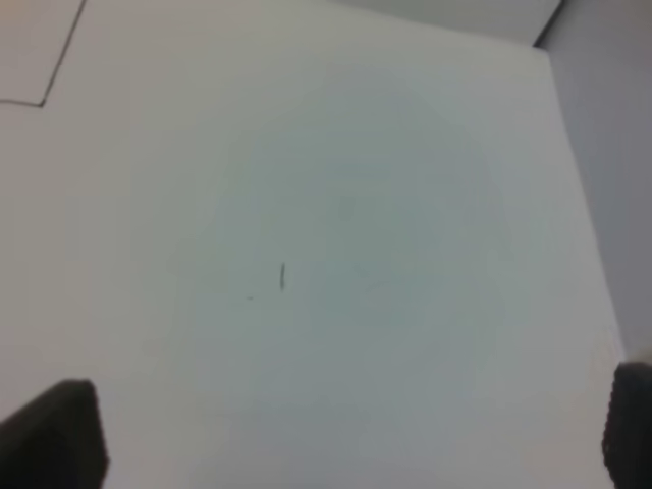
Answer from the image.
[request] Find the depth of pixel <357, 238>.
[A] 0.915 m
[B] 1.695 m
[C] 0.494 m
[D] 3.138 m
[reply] C
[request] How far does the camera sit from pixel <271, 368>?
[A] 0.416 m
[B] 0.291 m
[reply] A
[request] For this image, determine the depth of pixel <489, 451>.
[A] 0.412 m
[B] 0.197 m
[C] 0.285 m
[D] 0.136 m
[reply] A
